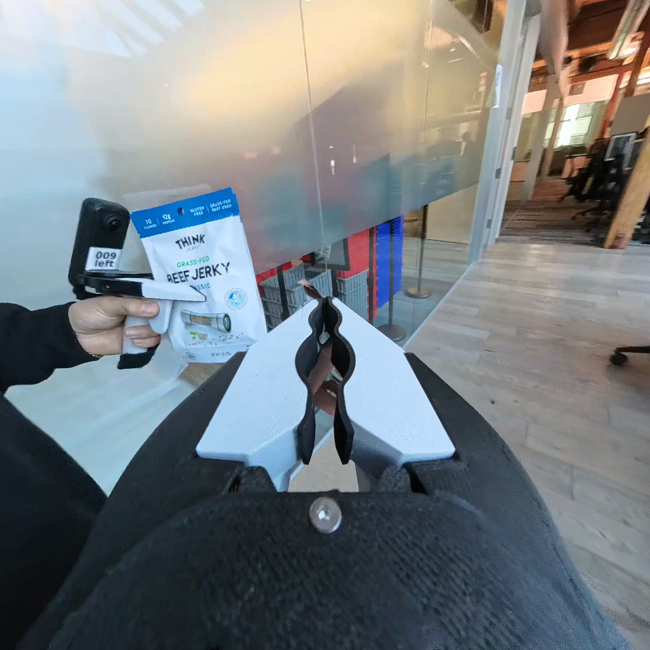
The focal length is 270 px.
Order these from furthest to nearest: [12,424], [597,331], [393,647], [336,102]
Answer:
1. [597,331]
2. [336,102]
3. [12,424]
4. [393,647]

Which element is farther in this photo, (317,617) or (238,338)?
(238,338)

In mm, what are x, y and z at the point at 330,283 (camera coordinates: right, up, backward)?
(33, 230, -1512)

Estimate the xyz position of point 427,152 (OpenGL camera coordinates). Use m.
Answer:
(0.604, 1.017, -1.604)

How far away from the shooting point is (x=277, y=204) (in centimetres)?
82.4

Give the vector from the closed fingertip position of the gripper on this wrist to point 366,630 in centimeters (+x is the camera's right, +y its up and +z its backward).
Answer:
(0.6, -5.7, 11.5)

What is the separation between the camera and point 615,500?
3.320 feet

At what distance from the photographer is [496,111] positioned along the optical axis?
257.7 cm

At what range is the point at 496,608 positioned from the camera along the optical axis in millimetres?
40

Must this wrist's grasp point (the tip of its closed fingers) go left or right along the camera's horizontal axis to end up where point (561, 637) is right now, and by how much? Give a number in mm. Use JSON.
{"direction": "right", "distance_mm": 33}

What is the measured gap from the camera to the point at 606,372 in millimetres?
1575

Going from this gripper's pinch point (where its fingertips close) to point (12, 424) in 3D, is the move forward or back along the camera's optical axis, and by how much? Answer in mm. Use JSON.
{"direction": "forward", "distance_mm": 111}

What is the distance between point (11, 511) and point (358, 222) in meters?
1.207

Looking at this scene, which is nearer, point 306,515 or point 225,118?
point 306,515

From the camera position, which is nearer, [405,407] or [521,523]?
[521,523]

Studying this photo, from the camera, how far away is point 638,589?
804 millimetres

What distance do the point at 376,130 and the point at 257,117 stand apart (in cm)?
64.4

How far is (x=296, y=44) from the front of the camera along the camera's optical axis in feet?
2.448

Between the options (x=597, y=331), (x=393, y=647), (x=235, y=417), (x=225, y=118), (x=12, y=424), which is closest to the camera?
(x=393, y=647)

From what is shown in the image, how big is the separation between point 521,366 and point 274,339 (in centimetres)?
203.1

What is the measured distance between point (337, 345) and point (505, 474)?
62mm

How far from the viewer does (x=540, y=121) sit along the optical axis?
4.946 m

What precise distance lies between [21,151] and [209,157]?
0.318m

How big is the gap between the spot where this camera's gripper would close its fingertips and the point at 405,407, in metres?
0.089

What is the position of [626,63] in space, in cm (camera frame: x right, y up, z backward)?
(538.1, 465.7, -486.3)

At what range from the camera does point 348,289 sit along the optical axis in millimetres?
1676

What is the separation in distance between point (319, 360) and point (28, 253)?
0.570m
